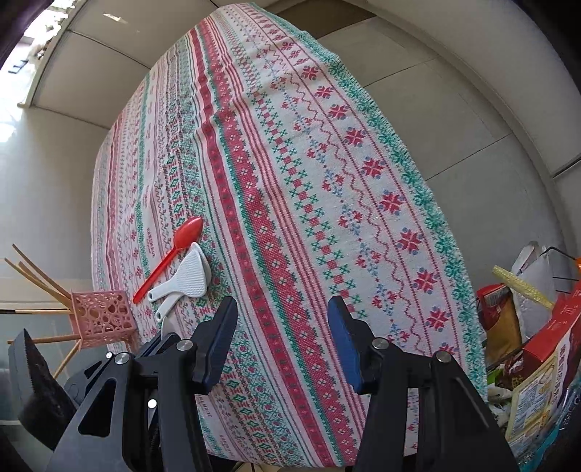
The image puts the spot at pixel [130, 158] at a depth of 32.6 centimetres.
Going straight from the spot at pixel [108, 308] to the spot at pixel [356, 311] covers 33.5 centimetres.
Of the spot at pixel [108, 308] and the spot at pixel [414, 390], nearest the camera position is the spot at pixel [414, 390].
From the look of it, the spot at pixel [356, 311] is 14.6 centimetres from the camera.
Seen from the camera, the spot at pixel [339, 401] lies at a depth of 14.5 centimetres.
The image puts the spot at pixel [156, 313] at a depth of 24.3 centimetres.
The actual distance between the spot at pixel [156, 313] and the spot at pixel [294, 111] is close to 27.8 centimetres.
